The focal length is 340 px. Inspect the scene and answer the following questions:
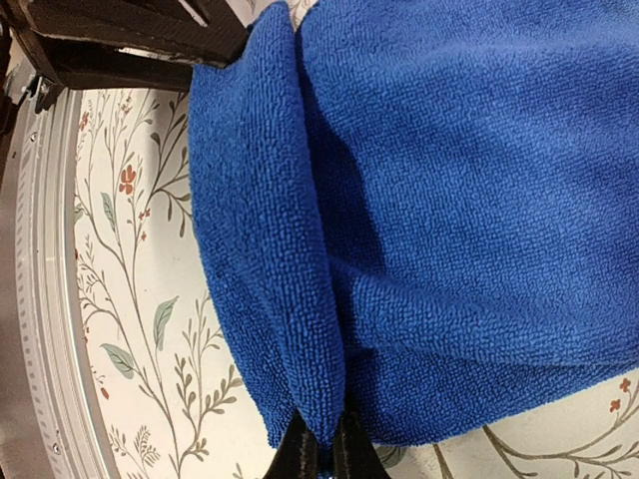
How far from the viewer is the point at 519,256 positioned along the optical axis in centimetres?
7.3

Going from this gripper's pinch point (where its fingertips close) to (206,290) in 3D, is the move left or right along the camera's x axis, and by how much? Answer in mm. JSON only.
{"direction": "left", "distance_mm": 46}

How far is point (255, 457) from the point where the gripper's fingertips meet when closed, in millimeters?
45

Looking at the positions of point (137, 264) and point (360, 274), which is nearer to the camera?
point (360, 274)

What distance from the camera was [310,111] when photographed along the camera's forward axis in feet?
0.31

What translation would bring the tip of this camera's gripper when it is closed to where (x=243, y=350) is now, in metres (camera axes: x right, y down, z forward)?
(-0.024, -0.019, 0.002)

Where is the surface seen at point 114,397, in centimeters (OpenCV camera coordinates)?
(-11.4, 8.8, 14.9)

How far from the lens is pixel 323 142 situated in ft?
0.31

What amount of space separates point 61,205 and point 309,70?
0.679 feet

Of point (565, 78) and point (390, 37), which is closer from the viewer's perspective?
point (565, 78)

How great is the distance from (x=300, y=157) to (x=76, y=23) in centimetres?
8.3

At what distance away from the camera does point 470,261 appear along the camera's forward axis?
7.9cm

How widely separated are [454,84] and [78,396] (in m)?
0.26

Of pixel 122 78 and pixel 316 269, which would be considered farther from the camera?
pixel 122 78

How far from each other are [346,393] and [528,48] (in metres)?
0.11

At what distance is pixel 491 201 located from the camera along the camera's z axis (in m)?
0.08

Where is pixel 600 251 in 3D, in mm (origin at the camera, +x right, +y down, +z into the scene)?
(68, 4, 64)

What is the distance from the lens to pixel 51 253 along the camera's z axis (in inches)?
7.58

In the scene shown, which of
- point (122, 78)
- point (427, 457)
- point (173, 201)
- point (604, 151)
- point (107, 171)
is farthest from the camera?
point (107, 171)

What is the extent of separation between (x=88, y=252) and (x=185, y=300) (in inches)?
3.59

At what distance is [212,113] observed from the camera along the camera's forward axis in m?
0.10

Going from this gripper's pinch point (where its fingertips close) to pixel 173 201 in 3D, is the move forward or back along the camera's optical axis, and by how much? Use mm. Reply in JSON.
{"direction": "forward", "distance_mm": 44}

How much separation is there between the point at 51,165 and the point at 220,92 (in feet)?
0.70

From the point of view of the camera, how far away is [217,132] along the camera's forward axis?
0.10 metres

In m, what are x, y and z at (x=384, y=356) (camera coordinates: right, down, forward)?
(0.016, 0.030, 0.081)

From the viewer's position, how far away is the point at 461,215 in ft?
0.26

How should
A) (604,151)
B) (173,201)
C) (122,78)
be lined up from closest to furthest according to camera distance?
(604,151) < (122,78) < (173,201)
